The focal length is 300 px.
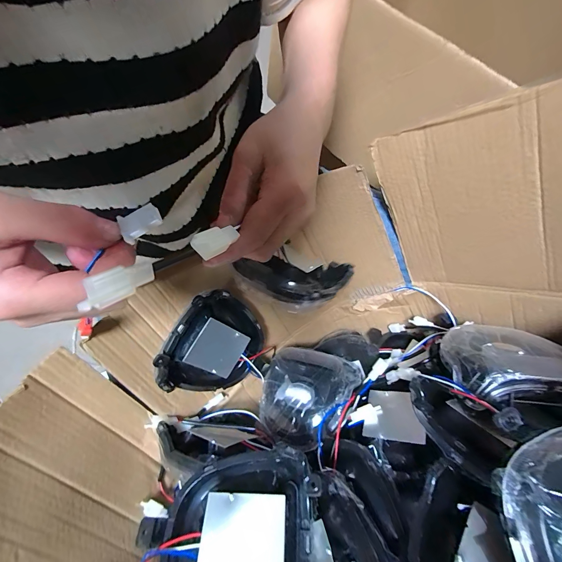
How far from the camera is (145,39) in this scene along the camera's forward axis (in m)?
0.15

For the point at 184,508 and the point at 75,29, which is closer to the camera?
the point at 75,29

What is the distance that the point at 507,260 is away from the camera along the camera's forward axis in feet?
1.16

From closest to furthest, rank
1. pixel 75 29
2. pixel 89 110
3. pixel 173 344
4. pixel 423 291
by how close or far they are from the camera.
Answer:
pixel 75 29 → pixel 89 110 → pixel 173 344 → pixel 423 291

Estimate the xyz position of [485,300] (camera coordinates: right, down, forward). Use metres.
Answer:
(0.271, 0.026, 0.405)

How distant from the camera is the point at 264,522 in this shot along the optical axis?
0.26 meters

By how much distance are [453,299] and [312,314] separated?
209mm

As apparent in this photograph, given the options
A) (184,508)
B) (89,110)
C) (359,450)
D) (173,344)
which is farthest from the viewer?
(173,344)

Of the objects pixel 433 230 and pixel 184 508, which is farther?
pixel 433 230

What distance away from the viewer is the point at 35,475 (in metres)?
0.28

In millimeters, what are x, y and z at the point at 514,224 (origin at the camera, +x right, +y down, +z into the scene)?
(247, -60, 322)

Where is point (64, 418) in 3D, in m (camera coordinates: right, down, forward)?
(-0.226, 0.143, 0.318)

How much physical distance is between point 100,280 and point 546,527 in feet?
0.92

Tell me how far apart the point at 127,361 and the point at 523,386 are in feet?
1.34

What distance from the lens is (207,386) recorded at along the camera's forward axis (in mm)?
416

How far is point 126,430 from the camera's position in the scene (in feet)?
1.19

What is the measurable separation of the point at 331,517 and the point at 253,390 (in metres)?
0.24

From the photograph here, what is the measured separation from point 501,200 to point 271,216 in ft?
0.90

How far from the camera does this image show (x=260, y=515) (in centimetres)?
25.9

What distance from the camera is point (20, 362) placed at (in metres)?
0.83

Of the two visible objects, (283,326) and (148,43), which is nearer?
(148,43)

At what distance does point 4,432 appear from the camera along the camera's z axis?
27.0 cm

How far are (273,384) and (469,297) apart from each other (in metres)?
0.30
